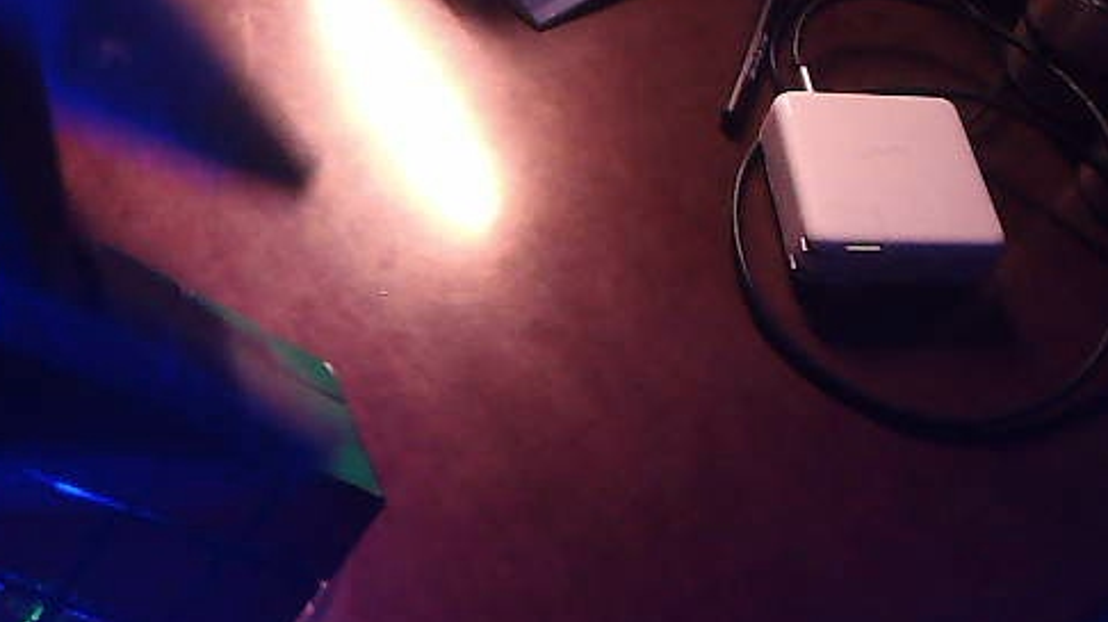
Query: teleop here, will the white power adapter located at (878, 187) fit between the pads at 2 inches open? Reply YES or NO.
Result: NO
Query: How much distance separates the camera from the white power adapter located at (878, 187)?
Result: Measured from the camera, the white power adapter located at (878, 187) is 399 millimetres away.
